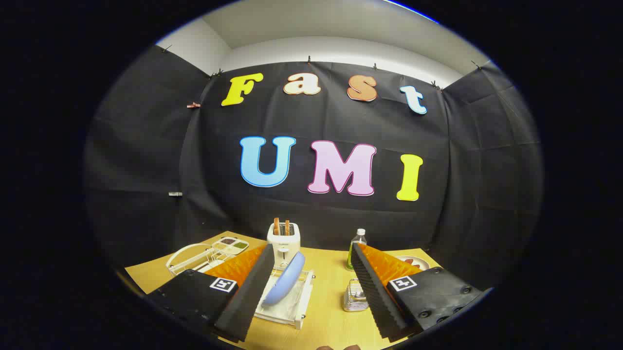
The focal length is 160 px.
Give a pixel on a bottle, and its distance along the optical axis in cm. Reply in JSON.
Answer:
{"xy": [361, 238], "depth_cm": 51.7}

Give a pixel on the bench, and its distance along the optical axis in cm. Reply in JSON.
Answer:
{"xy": [331, 272], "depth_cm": 51.5}

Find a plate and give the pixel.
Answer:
[284,279]

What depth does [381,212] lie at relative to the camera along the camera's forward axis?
78.7 centimetres

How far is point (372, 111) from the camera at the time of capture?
2.567ft

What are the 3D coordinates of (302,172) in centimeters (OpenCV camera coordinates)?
(-6.8, -5.0, 77.6)

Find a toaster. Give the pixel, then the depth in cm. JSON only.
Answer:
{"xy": [284, 241], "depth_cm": 49.3}

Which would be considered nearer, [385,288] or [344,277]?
[385,288]

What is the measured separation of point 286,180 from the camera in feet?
2.557

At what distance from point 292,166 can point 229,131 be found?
1.484ft

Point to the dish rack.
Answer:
(297, 311)

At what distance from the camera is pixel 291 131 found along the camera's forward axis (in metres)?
0.778

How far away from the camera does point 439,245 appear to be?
0.752 meters

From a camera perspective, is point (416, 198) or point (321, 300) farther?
point (416, 198)

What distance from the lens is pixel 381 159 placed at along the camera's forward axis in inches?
30.91

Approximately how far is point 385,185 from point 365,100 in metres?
0.572

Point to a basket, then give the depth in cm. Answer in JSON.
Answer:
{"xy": [194, 257], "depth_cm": 35.0}

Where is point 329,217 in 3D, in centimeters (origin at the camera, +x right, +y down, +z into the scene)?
(7.0, 20.5, 78.4)

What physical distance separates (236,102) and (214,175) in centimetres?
53.0

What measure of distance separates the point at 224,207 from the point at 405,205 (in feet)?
3.431

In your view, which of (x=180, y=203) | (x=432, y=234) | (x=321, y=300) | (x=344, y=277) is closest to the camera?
(x=321, y=300)

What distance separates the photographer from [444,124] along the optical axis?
31.12 inches

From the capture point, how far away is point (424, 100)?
78.4 centimetres
